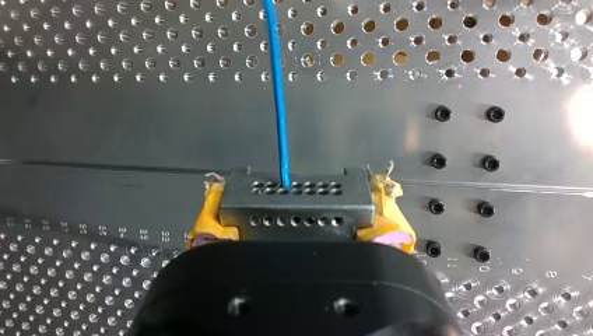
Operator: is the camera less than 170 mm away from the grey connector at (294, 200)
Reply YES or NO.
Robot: YES
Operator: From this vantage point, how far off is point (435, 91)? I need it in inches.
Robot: I'd say 10 in.
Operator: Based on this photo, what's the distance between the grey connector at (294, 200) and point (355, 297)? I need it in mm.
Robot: approx 47 mm
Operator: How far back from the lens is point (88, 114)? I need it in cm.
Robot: Looks like 34 cm.
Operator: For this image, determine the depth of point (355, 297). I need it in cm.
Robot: 7 cm.
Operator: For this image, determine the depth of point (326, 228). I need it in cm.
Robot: Looks like 12 cm.
